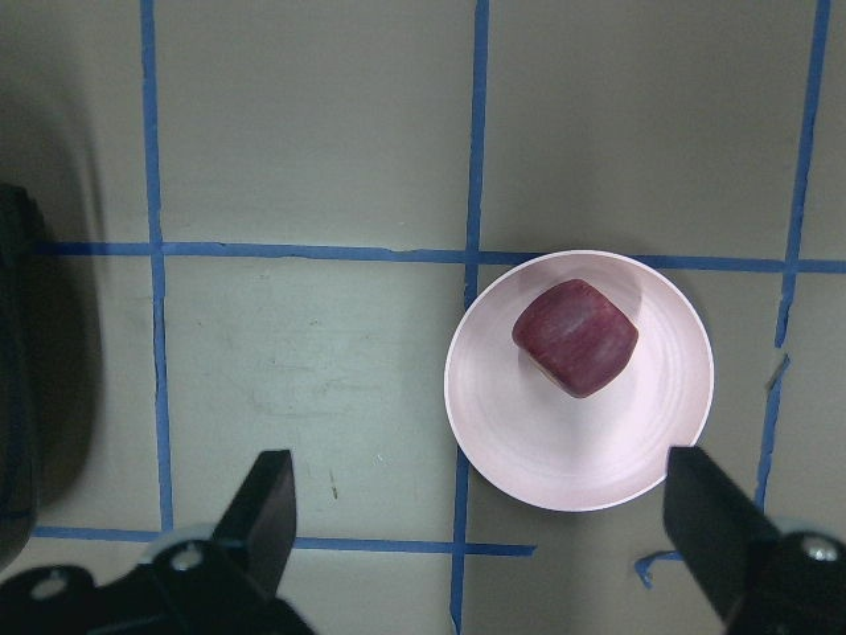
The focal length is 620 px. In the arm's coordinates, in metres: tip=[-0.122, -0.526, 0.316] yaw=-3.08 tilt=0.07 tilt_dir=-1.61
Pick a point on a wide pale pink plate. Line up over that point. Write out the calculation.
Wide pale pink plate: at (557, 450)
Spot straight below the gripper: (455, 309)
Error right in the picture ≈ 0.078 m
Error up in the picture ≈ -0.113 m
Picture right, in the arm's axes = (cos(yaw), sin(yaw)) = (cos(-3.08), sin(-3.08)) = (-0.998, -0.062)
Picture up, in the arm's axes = (-sin(yaw), cos(yaw)) = (0.062, -0.998)
Move = error right × picture right + error up × picture up = 0.078 × (-0.998, -0.062) + (-0.113) × (0.062, -0.998) = (-0.085, 0.108) m
Target = tip + move = (-0.122, -0.526) + (-0.085, 0.108) = (-0.207, -0.418) m
Distance to move = √((-0.085)² + 0.108²) = 0.137 m
Lined up before the move (within 0.02 m)? 0.137 ≥ 0.02, so no
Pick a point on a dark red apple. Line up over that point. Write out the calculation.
Dark red apple: at (576, 336)
Spot straight below the gripper: (455, 309)
Error right in the picture ≈ 0.078 m
Error up in the picture ≈ -0.010 m
Picture right, in the arm's axes = (cos(yaw), sin(yaw)) = (cos(-3.08), sin(-3.08)) = (-0.998, -0.062)
Picture up, in the arm's axes = (-sin(yaw), cos(yaw)) = (0.062, -0.998)
Move = error right × picture right + error up × picture up = 0.078 × (-0.998, -0.062) + (-0.010) × (0.062, -0.998) = (-0.078, 0.005) m
Target = tip + move = (-0.122, -0.526) + (-0.078, 0.005) = (-0.200, -0.521) m
Distance to move = √((-0.078)² + 0.005²) = 0.078 m
Lined up before the move (within 0.02 m)? 0.078 ≥ 0.02, so no
